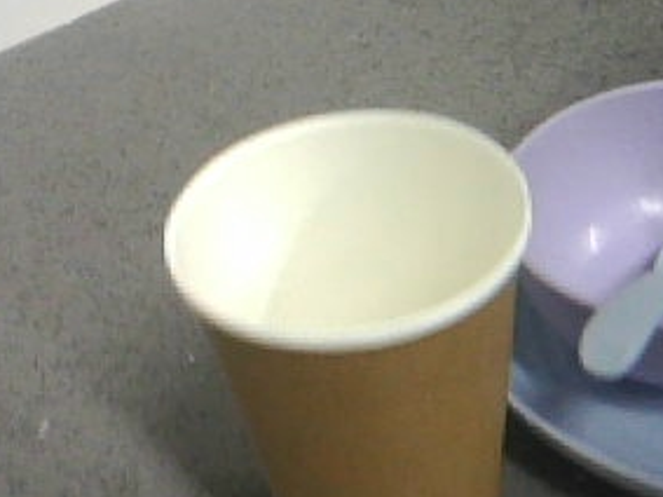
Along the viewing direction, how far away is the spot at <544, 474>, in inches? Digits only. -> 14.5
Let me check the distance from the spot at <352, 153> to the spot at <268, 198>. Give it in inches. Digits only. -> 1.0
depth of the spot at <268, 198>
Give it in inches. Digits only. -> 12.4
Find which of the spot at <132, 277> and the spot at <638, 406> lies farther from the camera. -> spot at <132, 277>
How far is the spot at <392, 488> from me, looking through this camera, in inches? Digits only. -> 11.3
